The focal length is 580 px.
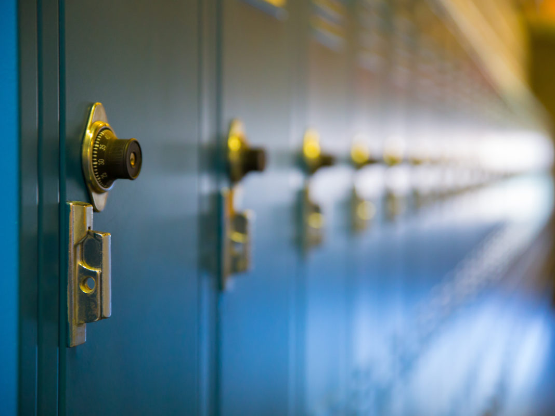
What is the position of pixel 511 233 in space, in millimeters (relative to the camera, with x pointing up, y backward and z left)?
(-273, -6235, -2528)

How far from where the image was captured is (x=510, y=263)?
5837mm

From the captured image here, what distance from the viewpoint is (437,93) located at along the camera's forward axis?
2.72 metres

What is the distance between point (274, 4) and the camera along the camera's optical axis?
3.56 feet

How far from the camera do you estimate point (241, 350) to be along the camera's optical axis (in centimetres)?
100

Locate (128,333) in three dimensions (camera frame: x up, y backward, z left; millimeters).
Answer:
(-151, -695, 179)

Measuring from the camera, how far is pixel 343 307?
1499 millimetres

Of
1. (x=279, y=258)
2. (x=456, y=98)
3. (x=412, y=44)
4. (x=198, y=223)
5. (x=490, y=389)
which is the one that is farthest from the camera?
(x=490, y=389)

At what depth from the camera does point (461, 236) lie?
3.31 meters

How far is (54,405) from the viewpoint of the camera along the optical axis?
56cm

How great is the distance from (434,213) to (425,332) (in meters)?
0.54

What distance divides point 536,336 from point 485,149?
466 cm

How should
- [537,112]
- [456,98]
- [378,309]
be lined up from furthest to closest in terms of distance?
[537,112] > [456,98] > [378,309]

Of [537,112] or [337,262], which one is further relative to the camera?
[537,112]

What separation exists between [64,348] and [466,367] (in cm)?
333

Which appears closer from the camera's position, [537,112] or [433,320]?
[433,320]

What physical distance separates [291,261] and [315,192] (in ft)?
0.68

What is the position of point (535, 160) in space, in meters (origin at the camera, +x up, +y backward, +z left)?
(0.69, -8.42, -3.77)

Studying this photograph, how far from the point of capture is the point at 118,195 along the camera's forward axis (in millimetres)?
668

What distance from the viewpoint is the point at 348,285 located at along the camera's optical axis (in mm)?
1542

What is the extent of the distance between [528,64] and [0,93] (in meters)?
11.5

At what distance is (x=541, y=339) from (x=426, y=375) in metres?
6.44

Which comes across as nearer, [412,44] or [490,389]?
[412,44]
